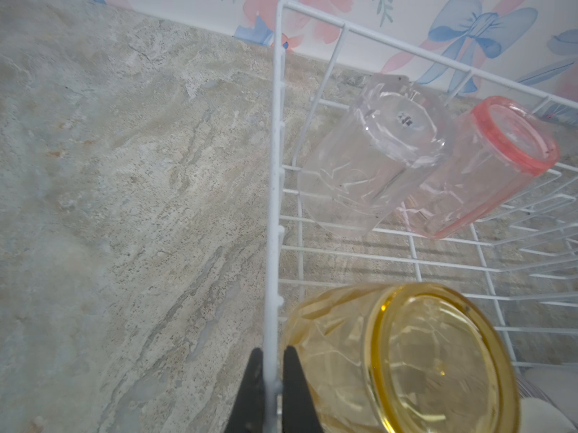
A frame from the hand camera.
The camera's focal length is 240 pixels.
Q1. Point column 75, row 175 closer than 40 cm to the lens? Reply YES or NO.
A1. YES

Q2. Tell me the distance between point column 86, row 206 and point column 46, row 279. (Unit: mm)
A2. 55 mm

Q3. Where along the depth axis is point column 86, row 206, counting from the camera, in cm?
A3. 18.0 cm

